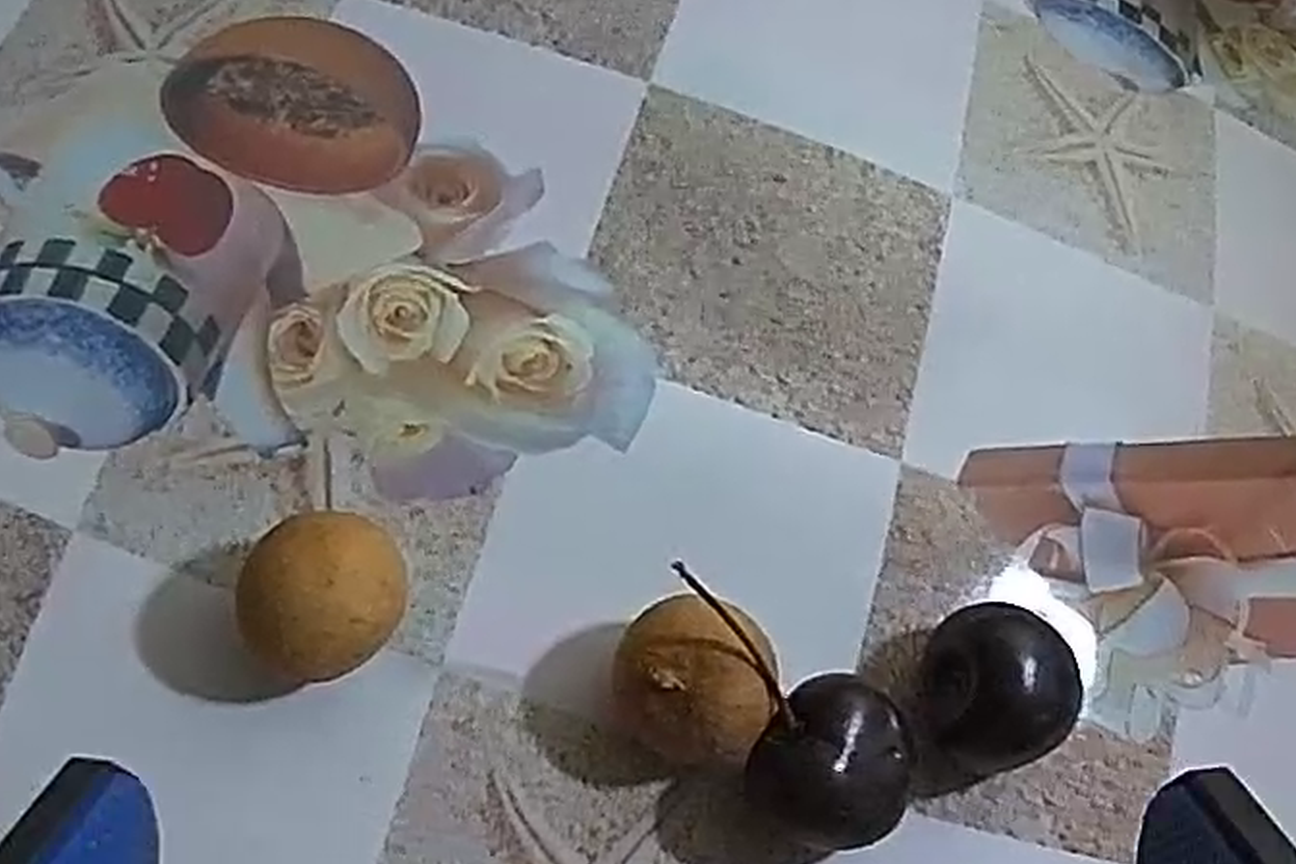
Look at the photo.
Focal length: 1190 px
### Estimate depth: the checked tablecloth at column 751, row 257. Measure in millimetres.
Depth: 223 mm.

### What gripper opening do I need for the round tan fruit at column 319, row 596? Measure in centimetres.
That'd be about 2.6 cm.

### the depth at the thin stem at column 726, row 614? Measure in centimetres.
That's 16.6 cm.

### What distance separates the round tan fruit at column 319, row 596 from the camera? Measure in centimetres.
That's 16.3 cm.

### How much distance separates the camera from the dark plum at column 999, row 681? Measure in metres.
I'd say 0.178 m.

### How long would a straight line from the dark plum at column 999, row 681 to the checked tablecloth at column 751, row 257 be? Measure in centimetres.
Around 9.2 cm, point to point.

